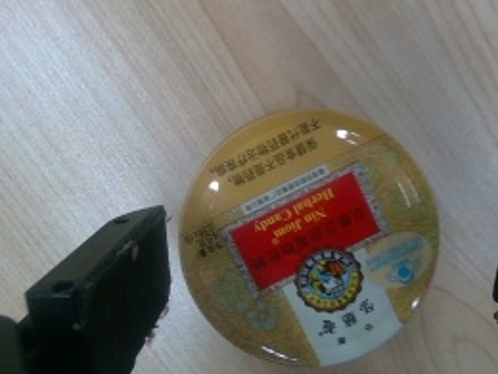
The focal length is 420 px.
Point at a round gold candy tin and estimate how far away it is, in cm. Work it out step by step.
Position in the image: (309, 225)
Edge pixels: (181, 238), (437, 238)
Size in the image = 437 − 181 = 256 px
Actual size ≈ 6.9 cm
Depth = focal length × actual size / size in the image = 420 × 6.9 / 256 = 11.3 cm
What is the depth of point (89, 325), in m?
0.065
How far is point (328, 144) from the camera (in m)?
0.109
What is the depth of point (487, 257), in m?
0.139
